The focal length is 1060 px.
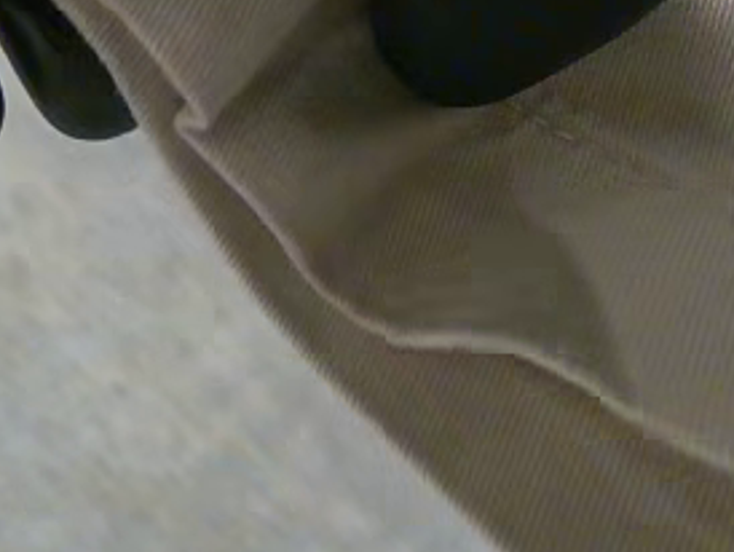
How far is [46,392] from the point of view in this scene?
0.554 meters

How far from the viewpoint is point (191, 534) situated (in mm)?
572

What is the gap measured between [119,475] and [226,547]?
0.228ft

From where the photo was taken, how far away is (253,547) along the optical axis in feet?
1.913

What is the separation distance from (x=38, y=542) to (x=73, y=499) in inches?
1.08

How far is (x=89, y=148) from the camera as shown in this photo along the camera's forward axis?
0.573 meters

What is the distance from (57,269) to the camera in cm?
56.1

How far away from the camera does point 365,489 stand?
0.607m

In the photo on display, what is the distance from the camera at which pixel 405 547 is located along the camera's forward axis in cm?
61.2

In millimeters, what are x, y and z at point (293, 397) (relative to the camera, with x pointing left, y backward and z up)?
(42, -599, -67)

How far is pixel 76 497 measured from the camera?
55.4cm

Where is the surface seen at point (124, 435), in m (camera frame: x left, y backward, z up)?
(0.130, -0.566, -0.085)

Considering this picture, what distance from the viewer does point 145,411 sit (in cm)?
57.1

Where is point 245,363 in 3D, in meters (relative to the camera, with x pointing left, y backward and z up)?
(0.069, -0.591, -0.048)
